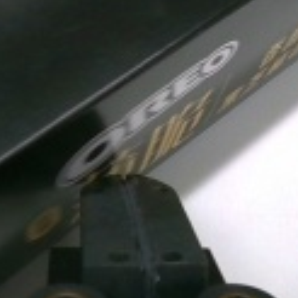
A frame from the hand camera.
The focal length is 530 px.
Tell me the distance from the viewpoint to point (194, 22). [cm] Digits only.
8.2
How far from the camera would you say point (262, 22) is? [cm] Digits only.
9.5
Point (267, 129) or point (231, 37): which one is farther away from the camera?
point (267, 129)
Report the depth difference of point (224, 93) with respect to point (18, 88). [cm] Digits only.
3.4
